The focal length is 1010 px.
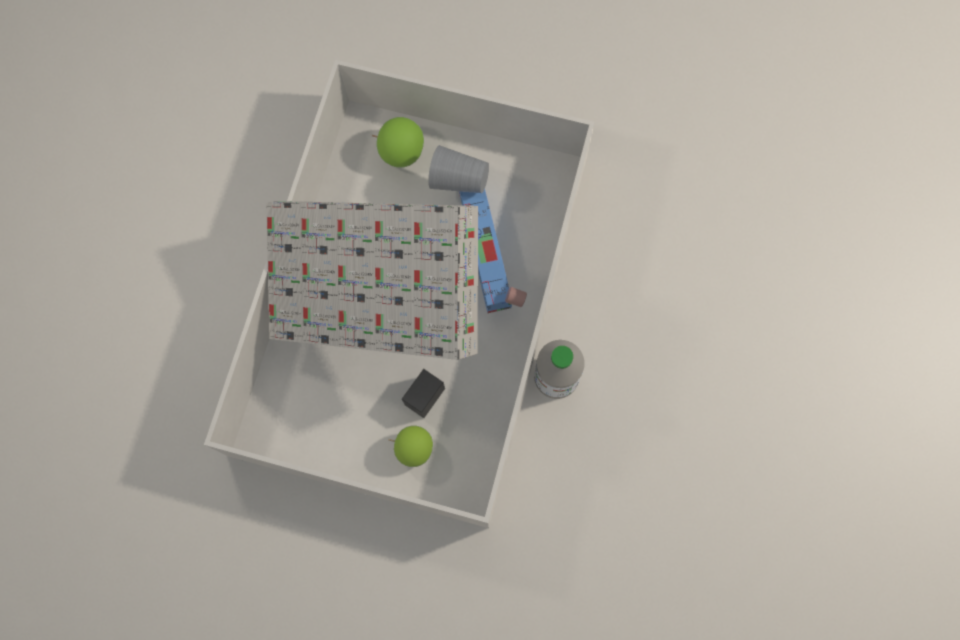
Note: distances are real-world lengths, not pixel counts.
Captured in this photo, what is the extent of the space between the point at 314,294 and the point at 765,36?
85.4cm

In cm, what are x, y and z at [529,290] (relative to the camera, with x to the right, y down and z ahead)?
(7.6, -4.5, 154.8)

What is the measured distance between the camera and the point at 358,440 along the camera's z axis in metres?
1.49

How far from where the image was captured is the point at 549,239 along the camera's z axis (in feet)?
5.14

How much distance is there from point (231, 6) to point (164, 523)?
0.84 meters

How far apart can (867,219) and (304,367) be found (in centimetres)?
89.4

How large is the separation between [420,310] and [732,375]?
50.3 cm

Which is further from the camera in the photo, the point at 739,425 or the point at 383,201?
the point at 383,201

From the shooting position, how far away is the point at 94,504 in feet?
4.85

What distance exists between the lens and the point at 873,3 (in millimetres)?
1667

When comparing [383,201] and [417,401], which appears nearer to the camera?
[417,401]

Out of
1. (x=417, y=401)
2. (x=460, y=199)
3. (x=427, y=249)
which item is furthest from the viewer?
(x=460, y=199)

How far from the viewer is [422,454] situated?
143.6 cm

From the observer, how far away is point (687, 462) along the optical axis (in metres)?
1.48

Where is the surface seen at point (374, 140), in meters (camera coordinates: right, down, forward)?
(-0.168, -0.286, 1.615)

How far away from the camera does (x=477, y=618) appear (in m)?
1.43

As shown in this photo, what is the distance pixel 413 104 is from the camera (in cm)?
158.4
